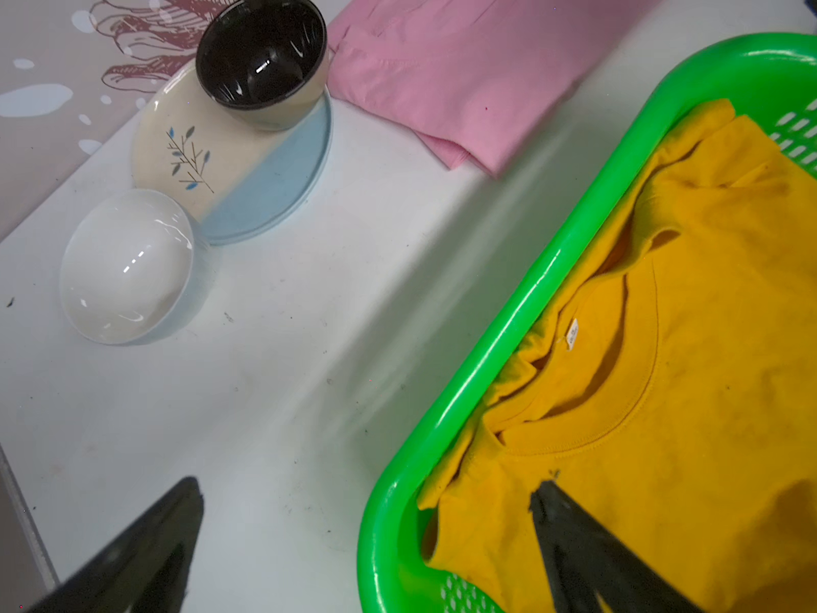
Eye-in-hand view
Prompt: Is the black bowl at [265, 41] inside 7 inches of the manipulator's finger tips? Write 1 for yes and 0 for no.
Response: 0

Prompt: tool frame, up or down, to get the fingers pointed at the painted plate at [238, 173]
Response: You'd move up.

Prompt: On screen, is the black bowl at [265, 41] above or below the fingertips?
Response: The black bowl at [265, 41] appears above the fingertips in the shot.

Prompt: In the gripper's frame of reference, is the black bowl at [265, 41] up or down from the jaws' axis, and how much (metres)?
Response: For the arm to point straight at the black bowl at [265, 41], its up/down shift in the gripper frame is 0.144 metres up.

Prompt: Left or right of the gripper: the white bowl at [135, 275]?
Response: That's left.

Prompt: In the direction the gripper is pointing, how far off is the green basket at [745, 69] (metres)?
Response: 0.157 metres forward.

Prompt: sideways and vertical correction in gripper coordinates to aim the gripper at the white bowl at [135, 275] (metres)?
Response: In the end effector's frame, pointing the fingers straight at the white bowl at [135, 275] calls for a shift of 0.216 metres to the left and 0.035 metres down.

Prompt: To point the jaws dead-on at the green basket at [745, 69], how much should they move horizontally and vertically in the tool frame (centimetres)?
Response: You'd move 20.4 centimetres to the right and 10.9 centimetres up.

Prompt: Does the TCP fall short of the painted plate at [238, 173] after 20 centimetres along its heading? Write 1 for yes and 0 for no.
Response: 1

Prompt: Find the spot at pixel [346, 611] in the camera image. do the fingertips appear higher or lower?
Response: The fingertips are higher in the camera image.

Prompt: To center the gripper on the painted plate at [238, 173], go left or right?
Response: Left, I think.

